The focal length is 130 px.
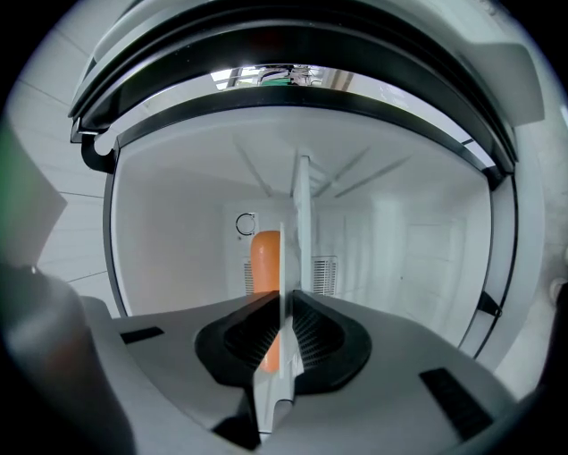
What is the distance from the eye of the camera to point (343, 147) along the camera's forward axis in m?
0.085

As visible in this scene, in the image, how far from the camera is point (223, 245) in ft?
0.864

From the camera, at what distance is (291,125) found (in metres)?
0.068

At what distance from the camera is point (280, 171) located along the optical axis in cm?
13.0

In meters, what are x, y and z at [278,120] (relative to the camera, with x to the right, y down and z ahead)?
(-0.004, -0.061, 0.064)

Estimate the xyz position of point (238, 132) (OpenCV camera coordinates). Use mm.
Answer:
(-29, -60, 72)

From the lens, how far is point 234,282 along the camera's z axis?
27.1 centimetres

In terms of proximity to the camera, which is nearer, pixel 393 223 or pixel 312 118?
pixel 312 118

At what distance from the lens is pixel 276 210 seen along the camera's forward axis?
0.878 feet

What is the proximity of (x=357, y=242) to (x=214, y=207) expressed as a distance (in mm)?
301

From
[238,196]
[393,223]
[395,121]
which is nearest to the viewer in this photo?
[395,121]

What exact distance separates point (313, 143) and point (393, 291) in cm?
36.8

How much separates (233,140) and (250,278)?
260 mm

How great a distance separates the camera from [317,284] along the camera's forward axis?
0.275 metres

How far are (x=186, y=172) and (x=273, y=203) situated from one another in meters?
0.172

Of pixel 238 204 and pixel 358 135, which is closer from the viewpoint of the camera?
pixel 358 135

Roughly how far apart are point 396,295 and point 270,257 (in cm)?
33.5

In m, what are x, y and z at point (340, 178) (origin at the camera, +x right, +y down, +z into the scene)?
(0.066, -0.057, 0.144)

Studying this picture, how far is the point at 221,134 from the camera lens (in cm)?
7.2

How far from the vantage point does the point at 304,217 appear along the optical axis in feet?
0.373

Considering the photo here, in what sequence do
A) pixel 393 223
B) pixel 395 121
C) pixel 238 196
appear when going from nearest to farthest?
1. pixel 395 121
2. pixel 238 196
3. pixel 393 223

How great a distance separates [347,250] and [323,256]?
0.183 feet

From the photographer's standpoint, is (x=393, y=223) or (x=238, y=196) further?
(x=393, y=223)
